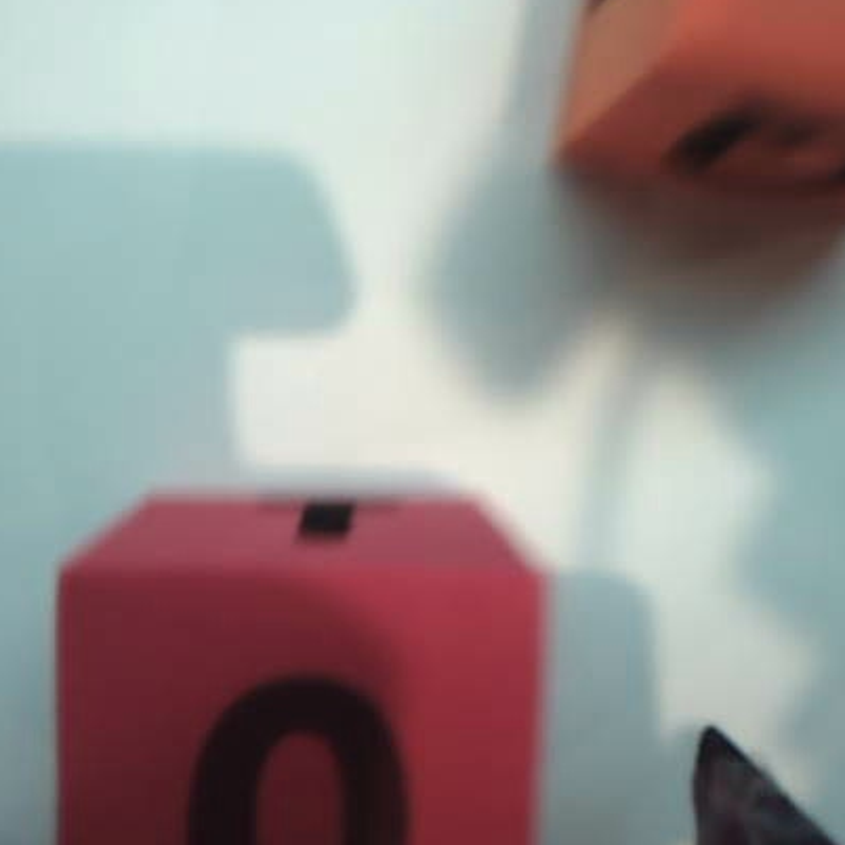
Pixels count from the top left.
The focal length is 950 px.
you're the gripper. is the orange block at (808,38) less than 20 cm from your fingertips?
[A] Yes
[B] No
[A]

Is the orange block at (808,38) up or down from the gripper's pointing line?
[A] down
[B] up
[B]

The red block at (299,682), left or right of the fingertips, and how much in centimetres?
0.2 cm to the left

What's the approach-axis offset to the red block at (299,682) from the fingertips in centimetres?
0.6 cm

